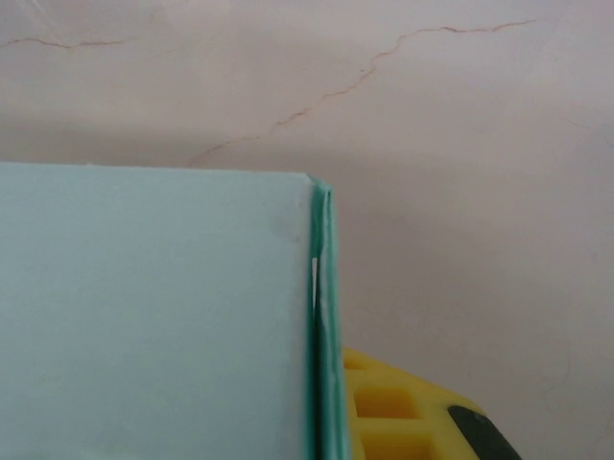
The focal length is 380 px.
Query: How far from the camera would you say the spot at pixel column 448, row 28 is?
Result: about 204 mm
Query: What's the distance to the spot at pixel column 400, row 382 from the camera position?
Result: about 71 mm
Query: Depth of the spot at pixel column 82, row 45 from the viewer?
Result: about 223 mm
Query: Please report the distance between the lens and the spot at pixel column 444, row 152.
Result: about 174 mm
Query: Which is the more distant of the spot at pixel column 233, row 161 and the spot at pixel column 344, row 327?
Result: the spot at pixel column 233, row 161
Query: What's the camera's distance to the spot at pixel column 407, row 156?
Result: about 175 mm
